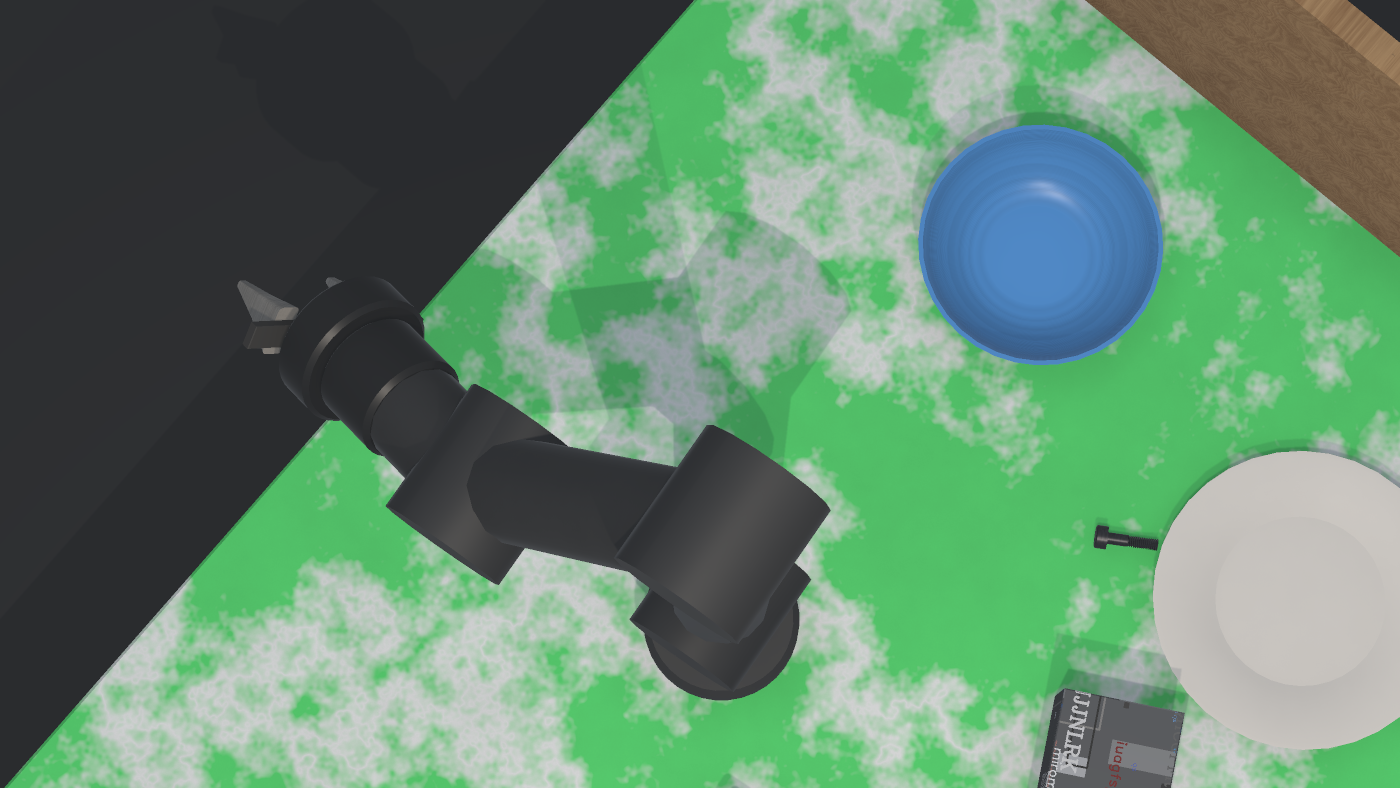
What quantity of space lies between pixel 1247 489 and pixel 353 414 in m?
0.64

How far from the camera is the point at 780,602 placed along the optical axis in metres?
2.24

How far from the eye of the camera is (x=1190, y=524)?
241.9 cm

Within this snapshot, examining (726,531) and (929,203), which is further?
(929,203)

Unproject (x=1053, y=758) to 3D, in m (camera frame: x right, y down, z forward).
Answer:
(0.222, 0.229, 2.338)

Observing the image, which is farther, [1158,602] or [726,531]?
[1158,602]

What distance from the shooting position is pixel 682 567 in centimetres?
185.9

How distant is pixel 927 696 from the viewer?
2.42 meters

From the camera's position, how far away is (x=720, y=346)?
96.60 inches

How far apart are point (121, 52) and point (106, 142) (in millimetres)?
81

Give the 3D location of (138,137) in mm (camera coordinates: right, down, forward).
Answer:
(-489, -223, 3245)

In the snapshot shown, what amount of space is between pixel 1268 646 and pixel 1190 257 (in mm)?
261

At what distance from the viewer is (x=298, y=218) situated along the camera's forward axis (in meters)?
3.23

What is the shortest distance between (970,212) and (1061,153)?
0.233 feet

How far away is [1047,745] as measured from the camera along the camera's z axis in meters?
2.39

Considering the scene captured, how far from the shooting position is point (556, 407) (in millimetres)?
2448

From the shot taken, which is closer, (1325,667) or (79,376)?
(1325,667)
